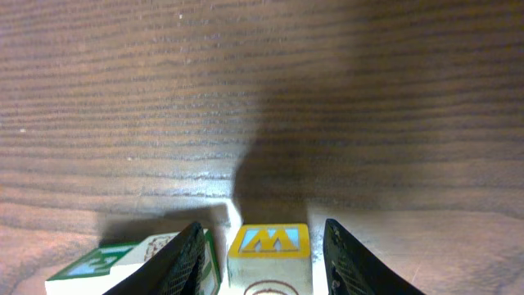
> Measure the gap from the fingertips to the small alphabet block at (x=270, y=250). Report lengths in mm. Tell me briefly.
The small alphabet block at (x=270, y=250) sits 5 mm from the gripper's fingertips.
